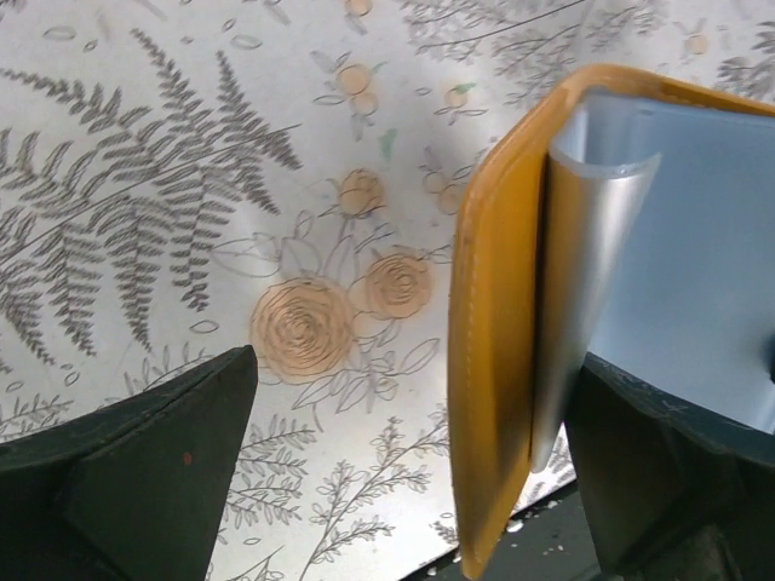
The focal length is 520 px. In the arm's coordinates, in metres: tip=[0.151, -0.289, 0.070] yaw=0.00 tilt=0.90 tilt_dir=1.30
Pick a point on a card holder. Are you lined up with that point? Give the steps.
Card holder: at (494, 406)
Where the gripper would land if lowered vertically: (409, 361)
Offset right in the image: about 0.003 m
Offset up in the image: about -0.003 m
Image right, in the arm's axes = (cos(yaw), sin(yaw)) = (cos(0.00), sin(0.00)) = (1.000, 0.000)
Image up, in the arm's axes = (-sin(yaw), cos(yaw)) = (0.000, 1.000)
Move = offset right * image right + offset up * image up = 0.003 * (1.000, 0.000) + (-0.003) * (0.000, 1.000) = (0.003, -0.003) m
New position = tip + move = (0.151, -0.289) + (0.003, -0.003) = (0.154, -0.292) m
Length of the move = sqrt(0.003^2 + (-0.003)^2) = 0.004 m
Lined up (within 0.02 m)? 0.004 < 0.02, so yes
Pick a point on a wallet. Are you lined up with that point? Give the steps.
Wallet: at (758, 263)
Where the gripper would land if lowered vertically: (409, 361)
Offset right in the image: about 0.067 m
Offset up in the image: about 0.027 m
Image right, in the arm's axes = (cos(yaw), sin(yaw)) = (cos(0.00), sin(0.00)) = (1.000, 0.000)
Image up, in the arm's axes = (-sin(yaw), cos(yaw)) = (0.000, 1.000)
Move = offset right * image right + offset up * image up = 0.067 * (1.000, 0.000) + 0.027 * (0.000, 1.000) = (0.067, 0.027) m
New position = tip + move = (0.151, -0.289) + (0.067, 0.027) = (0.218, -0.262) m
Length of the move = sqrt(0.067^2 + 0.027^2) = 0.072 m
Lined up (within 0.02 m)? 0.072 >= 0.02, so no
